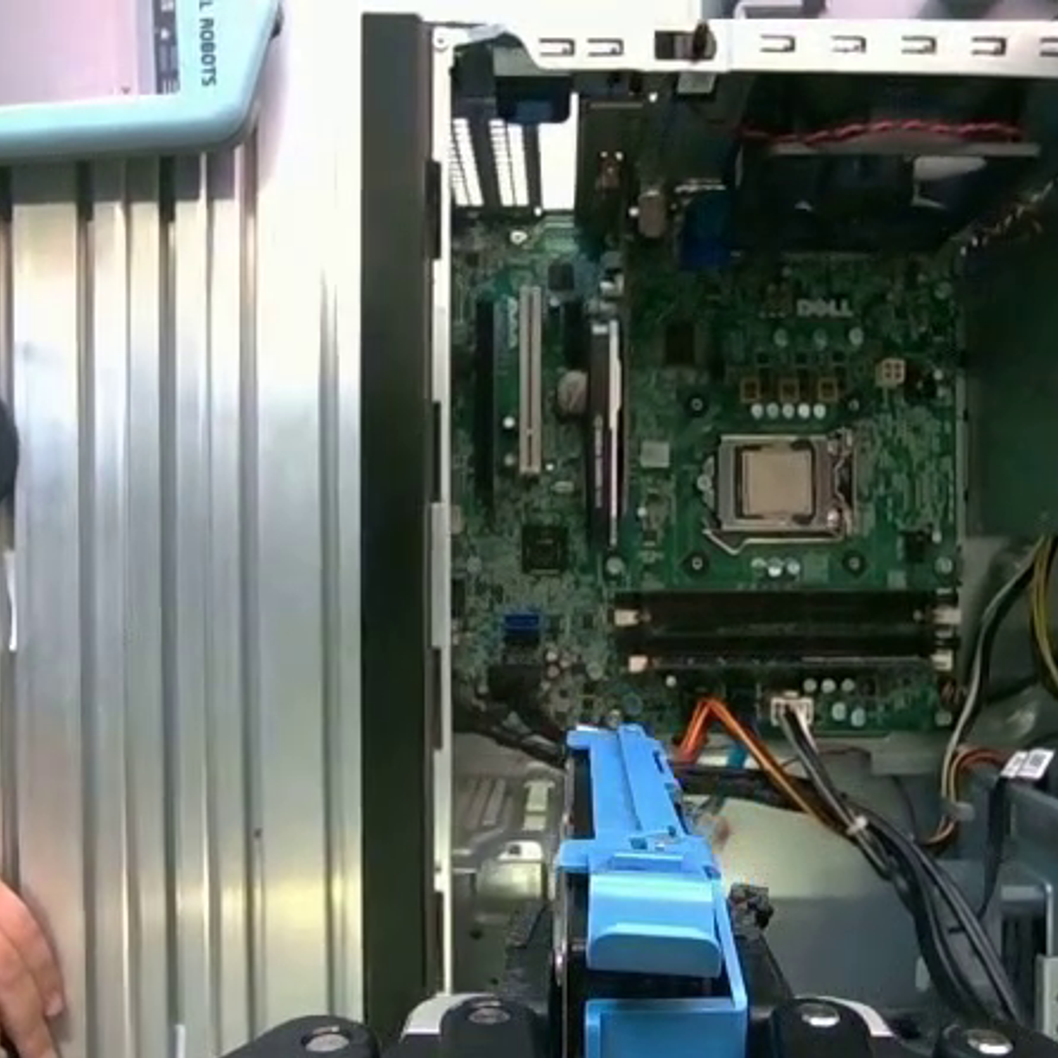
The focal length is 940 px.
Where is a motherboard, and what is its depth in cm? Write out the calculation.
Position in the image: (708, 456)
Opposite edges: (702, 694), (707, 269)
Apparent span = √((707 − 702)² + (694 − 269)²) = 425 px
True span ≈ 20.0 cm
Distance = focal length × true span ÷ apparent span = 940 × 20.0 ÷ 425 = 44.2 cm
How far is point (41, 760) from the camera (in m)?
0.454
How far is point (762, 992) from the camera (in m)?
0.127
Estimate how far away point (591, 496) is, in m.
0.398
